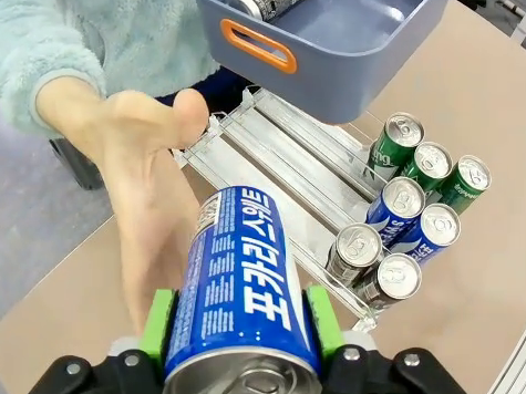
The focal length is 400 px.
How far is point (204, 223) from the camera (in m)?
0.18
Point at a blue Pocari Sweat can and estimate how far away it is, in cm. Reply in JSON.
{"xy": [243, 363], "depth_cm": 10.1}
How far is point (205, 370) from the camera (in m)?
0.10
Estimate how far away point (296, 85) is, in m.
0.36
